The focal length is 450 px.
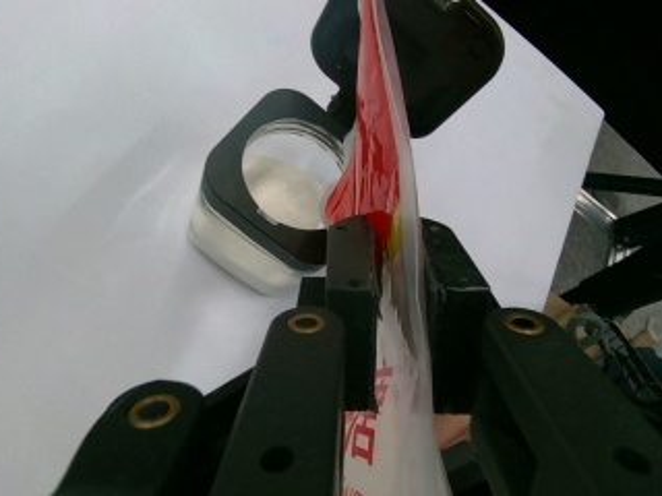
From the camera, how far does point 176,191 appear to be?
0.269m

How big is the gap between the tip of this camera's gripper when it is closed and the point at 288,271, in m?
0.111

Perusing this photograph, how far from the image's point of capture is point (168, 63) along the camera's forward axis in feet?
0.951

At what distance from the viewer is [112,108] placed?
26.8cm

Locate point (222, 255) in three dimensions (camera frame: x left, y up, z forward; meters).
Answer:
(0.058, -0.004, 0.242)

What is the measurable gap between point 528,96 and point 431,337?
1.319ft

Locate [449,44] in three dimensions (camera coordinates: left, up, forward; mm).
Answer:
(-47, 81, 177)

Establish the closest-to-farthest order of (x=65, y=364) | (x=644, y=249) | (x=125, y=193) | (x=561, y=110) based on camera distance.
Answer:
(x=65, y=364), (x=125, y=193), (x=561, y=110), (x=644, y=249)

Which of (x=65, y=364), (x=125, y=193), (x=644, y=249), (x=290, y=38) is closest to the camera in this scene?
(x=65, y=364)

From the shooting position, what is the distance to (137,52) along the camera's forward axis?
0.284 meters

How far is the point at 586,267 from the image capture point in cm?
137.7

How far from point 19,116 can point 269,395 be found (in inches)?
10.45

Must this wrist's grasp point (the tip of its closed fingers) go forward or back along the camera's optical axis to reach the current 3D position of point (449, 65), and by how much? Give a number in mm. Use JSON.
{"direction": "forward", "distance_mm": 71}

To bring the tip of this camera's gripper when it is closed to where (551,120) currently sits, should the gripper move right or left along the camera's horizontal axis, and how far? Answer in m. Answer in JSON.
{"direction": "right", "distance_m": 0.194}

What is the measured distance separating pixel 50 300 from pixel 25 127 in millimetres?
98

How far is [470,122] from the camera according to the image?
0.375 m

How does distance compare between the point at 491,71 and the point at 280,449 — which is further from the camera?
the point at 491,71

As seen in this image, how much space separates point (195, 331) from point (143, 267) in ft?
0.149

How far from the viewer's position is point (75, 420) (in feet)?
0.717

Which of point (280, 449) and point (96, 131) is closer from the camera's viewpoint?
point (280, 449)

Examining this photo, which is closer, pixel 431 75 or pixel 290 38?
pixel 431 75

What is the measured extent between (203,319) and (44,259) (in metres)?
0.086

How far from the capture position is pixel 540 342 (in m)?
0.068

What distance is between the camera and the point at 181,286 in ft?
0.834

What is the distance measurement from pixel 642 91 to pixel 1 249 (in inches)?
48.04

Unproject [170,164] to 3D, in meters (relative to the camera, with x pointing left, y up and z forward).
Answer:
(0.096, 0.050, 0.272)

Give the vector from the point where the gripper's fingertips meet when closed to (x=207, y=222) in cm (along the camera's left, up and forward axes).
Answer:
(7.2, 1.5, 10.8)
